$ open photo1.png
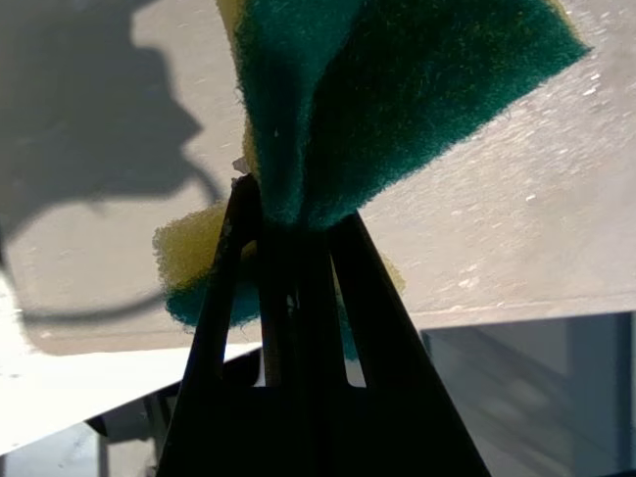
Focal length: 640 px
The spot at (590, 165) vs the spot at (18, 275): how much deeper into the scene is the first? by 9.0 cm
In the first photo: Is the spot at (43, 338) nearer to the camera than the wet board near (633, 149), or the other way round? The spot at (43, 338).
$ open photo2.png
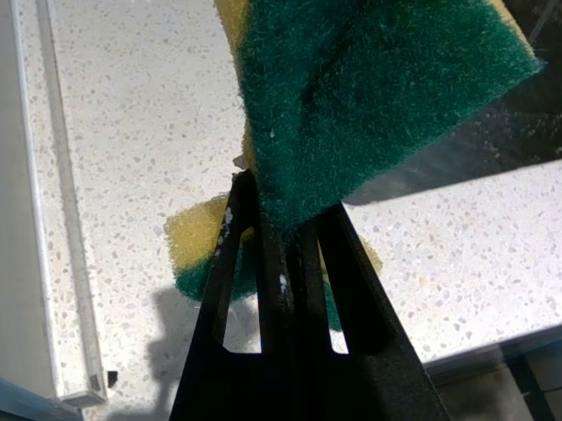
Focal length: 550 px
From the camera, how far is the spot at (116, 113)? Close to 35.6 cm.
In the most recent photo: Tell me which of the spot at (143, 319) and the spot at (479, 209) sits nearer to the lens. Going with the spot at (143, 319).
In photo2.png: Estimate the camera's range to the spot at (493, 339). Around 31.7 cm.
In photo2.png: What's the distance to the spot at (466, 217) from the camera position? Estimated at 34.8 cm.
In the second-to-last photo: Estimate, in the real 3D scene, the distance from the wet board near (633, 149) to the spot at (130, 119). They're about 29.5 cm apart.
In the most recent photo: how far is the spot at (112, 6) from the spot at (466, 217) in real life Straight line: 28.9 cm.
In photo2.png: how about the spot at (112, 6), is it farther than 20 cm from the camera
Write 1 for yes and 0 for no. 1
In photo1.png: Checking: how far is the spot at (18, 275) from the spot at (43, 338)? Around 3.8 cm, point to point.
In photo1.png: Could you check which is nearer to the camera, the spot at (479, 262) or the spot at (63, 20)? The spot at (63, 20), by the look of it.
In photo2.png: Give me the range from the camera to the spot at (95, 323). Close to 29.6 cm.
